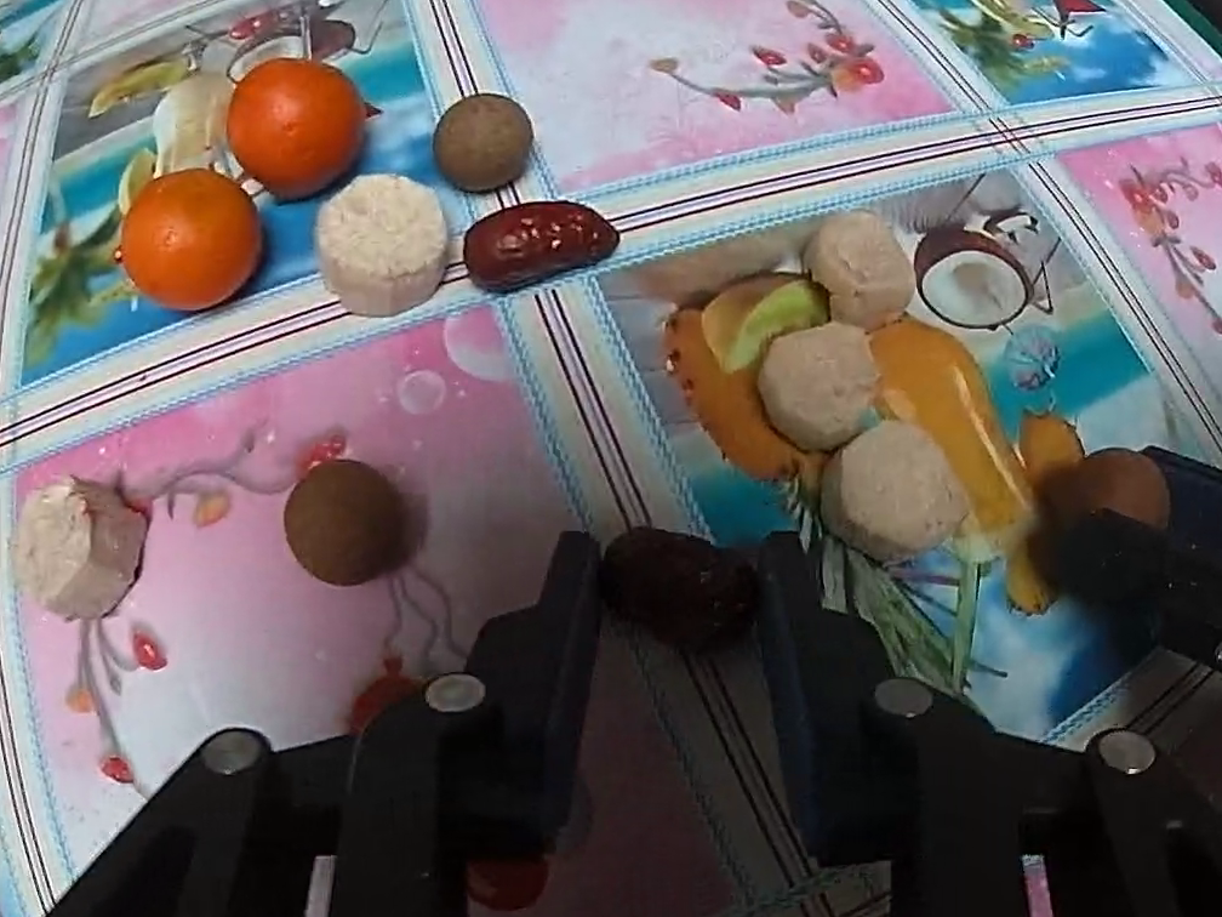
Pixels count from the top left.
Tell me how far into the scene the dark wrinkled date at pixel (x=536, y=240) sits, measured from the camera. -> about 0.15 m
